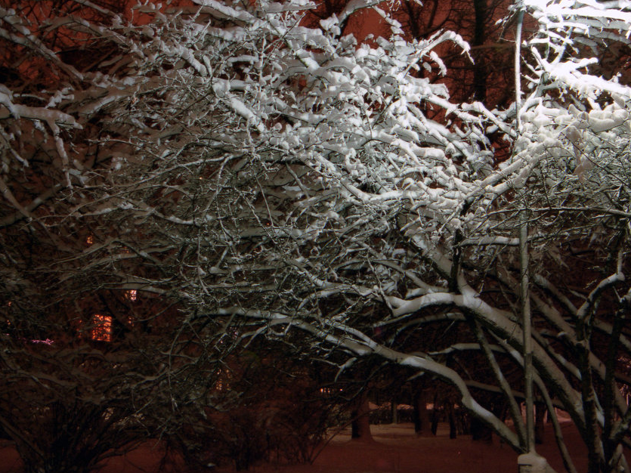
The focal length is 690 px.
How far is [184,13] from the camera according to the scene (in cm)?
846

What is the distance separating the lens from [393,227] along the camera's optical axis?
26.7 ft

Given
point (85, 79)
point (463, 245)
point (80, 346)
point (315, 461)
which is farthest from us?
point (315, 461)

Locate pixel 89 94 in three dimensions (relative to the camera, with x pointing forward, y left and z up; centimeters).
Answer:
(826, 268, 168)

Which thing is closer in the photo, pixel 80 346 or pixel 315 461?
pixel 80 346

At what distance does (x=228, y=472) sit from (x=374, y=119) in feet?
29.9

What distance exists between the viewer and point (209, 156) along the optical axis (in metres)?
7.87

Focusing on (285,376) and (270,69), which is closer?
(270,69)

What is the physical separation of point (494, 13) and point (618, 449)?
424 inches

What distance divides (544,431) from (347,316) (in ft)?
67.6

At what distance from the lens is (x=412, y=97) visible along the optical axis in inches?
304

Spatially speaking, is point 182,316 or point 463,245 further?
point 182,316

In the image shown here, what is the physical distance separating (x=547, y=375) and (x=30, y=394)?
741 centimetres

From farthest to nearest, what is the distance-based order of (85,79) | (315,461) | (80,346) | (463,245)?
(315,461) > (80,346) > (85,79) > (463,245)

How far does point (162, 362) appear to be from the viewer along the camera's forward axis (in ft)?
33.5

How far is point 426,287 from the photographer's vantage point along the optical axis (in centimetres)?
838

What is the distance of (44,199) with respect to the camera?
29.2ft

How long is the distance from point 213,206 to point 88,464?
20.3ft

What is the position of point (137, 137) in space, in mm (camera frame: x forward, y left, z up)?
(8716, 2223, 1239)

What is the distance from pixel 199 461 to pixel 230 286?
630 cm

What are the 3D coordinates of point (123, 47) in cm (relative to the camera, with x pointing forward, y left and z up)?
(924, 256, 253)

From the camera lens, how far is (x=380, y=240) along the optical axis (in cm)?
911

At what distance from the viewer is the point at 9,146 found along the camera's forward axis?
7269 mm
